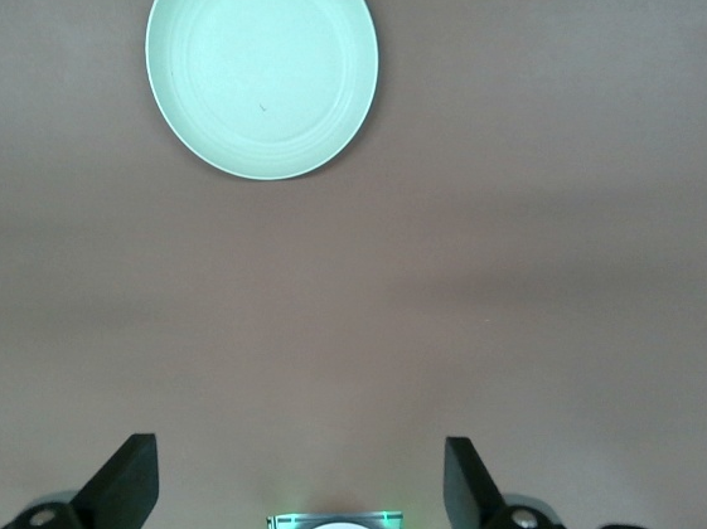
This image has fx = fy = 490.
Prompt: Estimate the straight-line distance from the gripper tips to the green plate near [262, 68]. Round it.
Response: About 43 cm.

